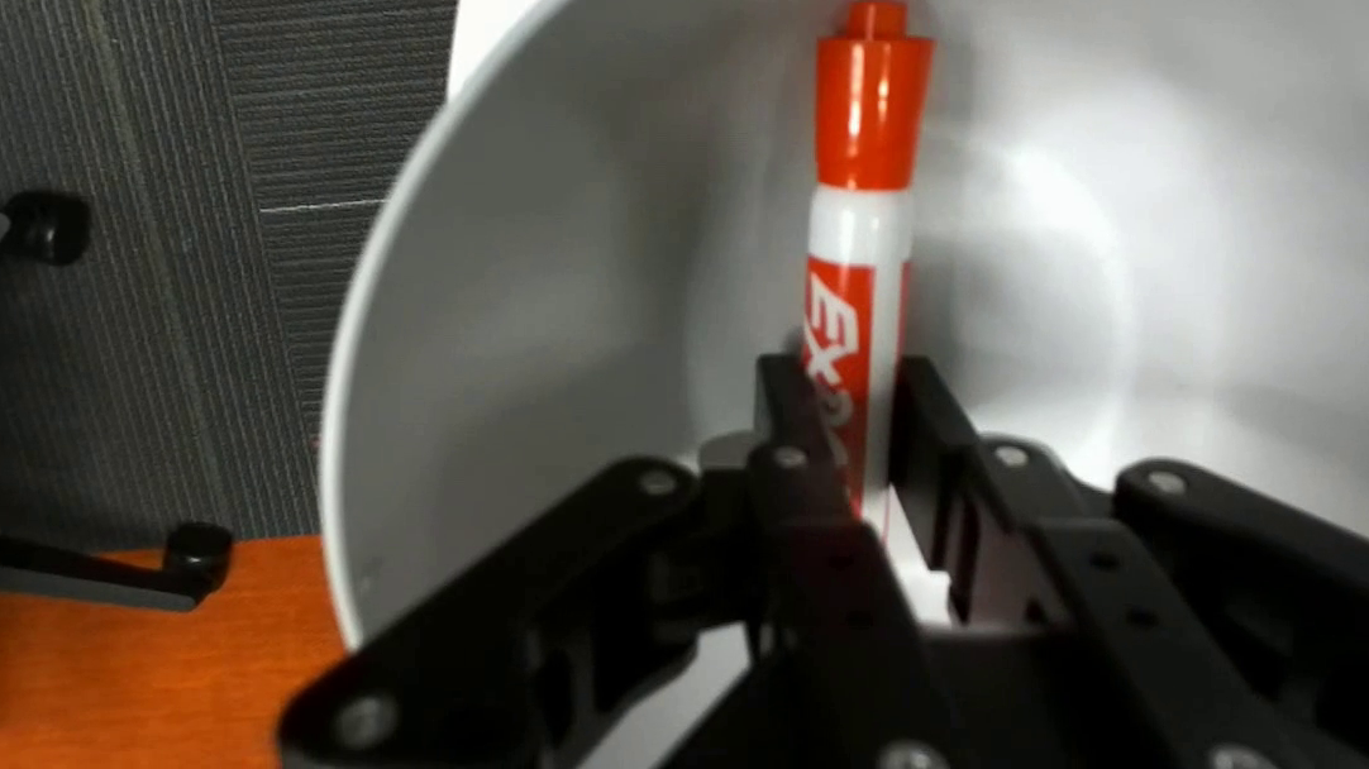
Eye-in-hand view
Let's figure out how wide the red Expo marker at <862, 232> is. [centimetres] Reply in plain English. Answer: The width of the red Expo marker at <862, 232> is 1.6 cm.
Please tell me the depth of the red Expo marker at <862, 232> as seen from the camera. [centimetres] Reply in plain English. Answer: Relative to the camera, the red Expo marker at <862, 232> sits at a depth of 14.6 cm.
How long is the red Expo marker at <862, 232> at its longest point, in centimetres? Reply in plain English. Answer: Based on the photo, the length of the red Expo marker at <862, 232> is estimated at 6.9 cm.
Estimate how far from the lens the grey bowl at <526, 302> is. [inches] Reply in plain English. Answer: Looking through the camera, the grey bowl at <526, 302> is about 5.3 in away.
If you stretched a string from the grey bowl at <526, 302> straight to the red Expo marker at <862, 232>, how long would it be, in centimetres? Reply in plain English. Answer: Taking depth into account, the grey bowl at <526, 302> and the red Expo marker at <862, 232> are 5.3 cm apart.
